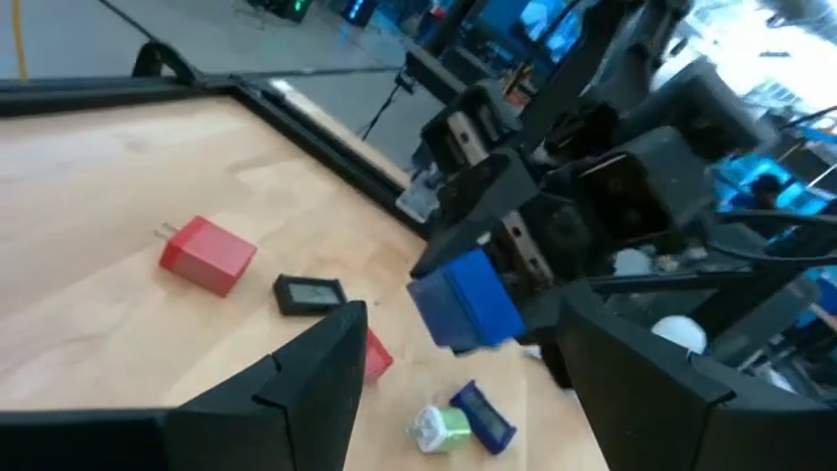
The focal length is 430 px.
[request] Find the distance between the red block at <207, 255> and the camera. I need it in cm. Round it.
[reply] 32 cm
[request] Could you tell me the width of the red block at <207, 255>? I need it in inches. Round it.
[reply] 2 in
